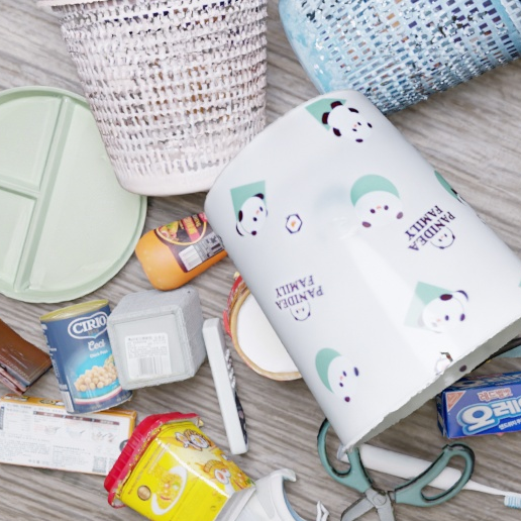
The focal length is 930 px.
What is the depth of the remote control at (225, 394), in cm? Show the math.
Opposite edges: (211, 317), (240, 454)
Real size across the line of sight ~ 15.3 cm
Size in the image = sqrt((240 - 211)**2 + (454 - 317)**2) = 140 px
Distance from the camera = focal length * real size / size in the image = 930 * 15.3 / 140 = 101.6 cm
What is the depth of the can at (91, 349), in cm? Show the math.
Opposite edges: (73, 305), (99, 410)
Real size across the line of sight ~ 11.8 cm
Size in the image = sqrt((99 - 73)**2 + (410 - 305)**2) = 108 px
Distance from the camera = focal length * real size / size in the image = 930 * 11.8 / 108 = 101.6 cm
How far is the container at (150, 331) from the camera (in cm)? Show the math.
Opposite edges: (155, 290), (155, 385)
Real size across the line of sight ~ 10.1 cm
Size in the image = 385 - 290 = 95 px
Distance from the camera = focal length * real size / size in the image = 930 * 10.1 / 95 = 98.9 cm
